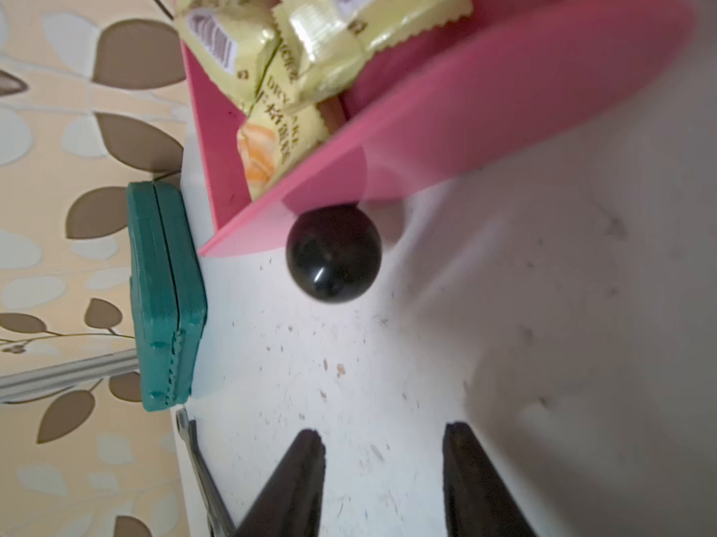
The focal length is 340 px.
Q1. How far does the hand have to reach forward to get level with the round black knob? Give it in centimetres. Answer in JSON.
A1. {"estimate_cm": 2.3}

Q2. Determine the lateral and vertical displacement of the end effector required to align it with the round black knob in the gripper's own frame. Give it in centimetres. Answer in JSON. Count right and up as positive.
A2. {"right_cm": -1.2, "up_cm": 4.7}

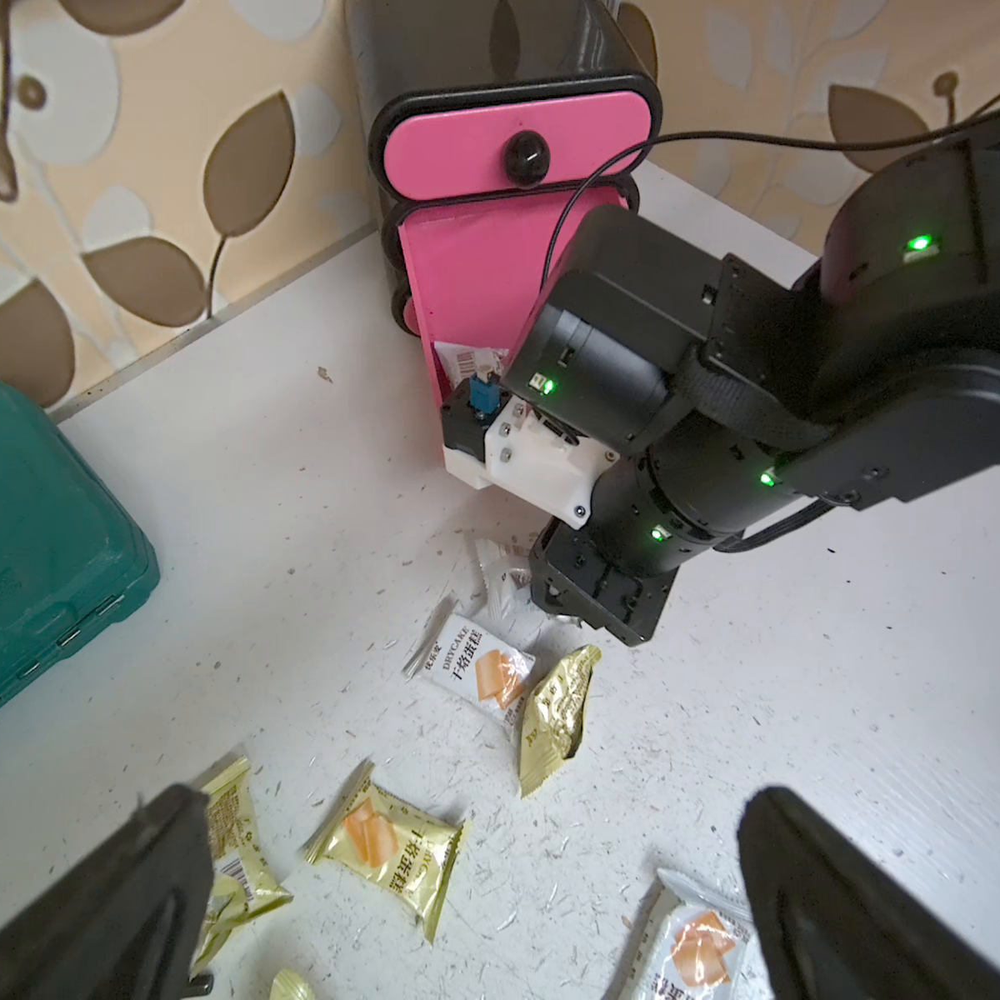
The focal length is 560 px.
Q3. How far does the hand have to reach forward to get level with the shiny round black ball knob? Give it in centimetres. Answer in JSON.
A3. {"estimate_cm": 34.6}

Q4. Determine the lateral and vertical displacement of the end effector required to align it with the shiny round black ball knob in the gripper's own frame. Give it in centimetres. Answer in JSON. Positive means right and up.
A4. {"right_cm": 2.8, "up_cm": 11.2}

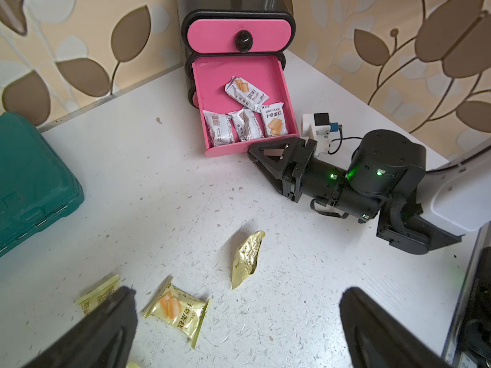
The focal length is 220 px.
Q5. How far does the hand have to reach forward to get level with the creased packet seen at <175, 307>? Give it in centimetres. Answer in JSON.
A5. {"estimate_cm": 11.5}

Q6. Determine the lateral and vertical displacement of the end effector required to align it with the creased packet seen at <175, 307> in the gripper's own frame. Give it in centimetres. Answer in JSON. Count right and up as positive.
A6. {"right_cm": -8.4, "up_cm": -18.2}

